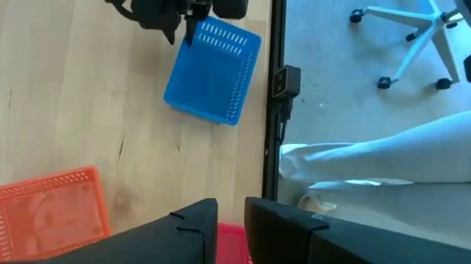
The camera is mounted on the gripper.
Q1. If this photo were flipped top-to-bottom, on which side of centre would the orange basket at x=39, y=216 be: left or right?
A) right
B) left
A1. B

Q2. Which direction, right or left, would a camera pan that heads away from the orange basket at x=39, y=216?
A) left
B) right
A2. B

